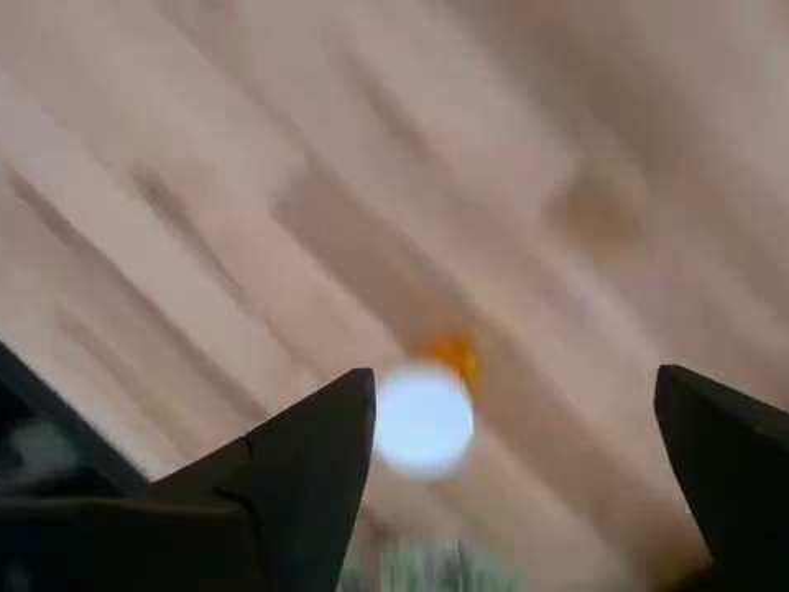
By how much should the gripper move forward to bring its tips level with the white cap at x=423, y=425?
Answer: 0.094 metres
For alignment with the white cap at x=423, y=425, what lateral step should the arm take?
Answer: left by 0.031 metres
